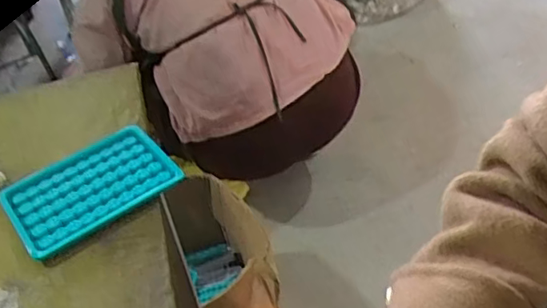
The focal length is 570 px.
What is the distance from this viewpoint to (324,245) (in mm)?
1312

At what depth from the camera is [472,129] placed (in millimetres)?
1595

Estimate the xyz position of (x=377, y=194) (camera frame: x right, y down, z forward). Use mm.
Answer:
(258, 99, 1410)

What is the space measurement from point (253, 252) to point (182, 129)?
323 millimetres

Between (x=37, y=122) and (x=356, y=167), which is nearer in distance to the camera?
(x=37, y=122)

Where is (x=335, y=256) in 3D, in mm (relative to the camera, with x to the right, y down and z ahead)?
(142, 235, 1306)

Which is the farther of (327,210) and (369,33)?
(369,33)

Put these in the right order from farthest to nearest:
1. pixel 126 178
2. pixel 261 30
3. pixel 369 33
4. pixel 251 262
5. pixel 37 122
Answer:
1. pixel 369 33
2. pixel 261 30
3. pixel 251 262
4. pixel 37 122
5. pixel 126 178

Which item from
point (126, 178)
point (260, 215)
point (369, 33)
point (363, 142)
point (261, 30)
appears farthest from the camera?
point (369, 33)

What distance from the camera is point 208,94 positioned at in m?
1.072

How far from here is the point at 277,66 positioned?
3.502 feet

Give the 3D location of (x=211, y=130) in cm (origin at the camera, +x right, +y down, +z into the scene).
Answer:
(-12.0, -4.6, 110.5)

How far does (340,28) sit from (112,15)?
46.9 cm

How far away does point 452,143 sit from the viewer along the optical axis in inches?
61.52

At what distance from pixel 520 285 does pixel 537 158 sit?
0.067 m

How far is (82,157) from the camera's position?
49.6cm

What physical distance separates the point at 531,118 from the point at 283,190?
3.702 feet

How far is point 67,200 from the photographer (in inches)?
18.23

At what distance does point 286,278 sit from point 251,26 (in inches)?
22.02

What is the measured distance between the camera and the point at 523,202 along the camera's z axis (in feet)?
0.968

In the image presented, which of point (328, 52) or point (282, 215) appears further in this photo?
point (282, 215)

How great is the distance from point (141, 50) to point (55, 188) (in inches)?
27.60

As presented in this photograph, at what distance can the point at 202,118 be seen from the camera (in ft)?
3.579
